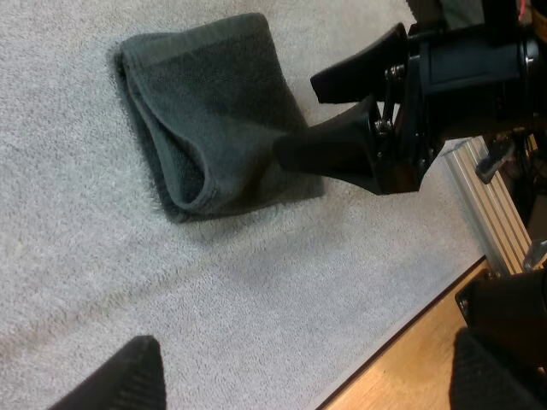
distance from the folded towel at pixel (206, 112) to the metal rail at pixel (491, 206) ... 0.370 m
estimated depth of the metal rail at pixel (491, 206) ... 0.601 m
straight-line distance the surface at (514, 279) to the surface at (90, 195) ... 0.385 m
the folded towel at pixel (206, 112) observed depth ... 0.389 m
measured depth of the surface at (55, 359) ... 0.301 m
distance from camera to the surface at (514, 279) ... 0.496 m
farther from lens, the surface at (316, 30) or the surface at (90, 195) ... the surface at (316, 30)
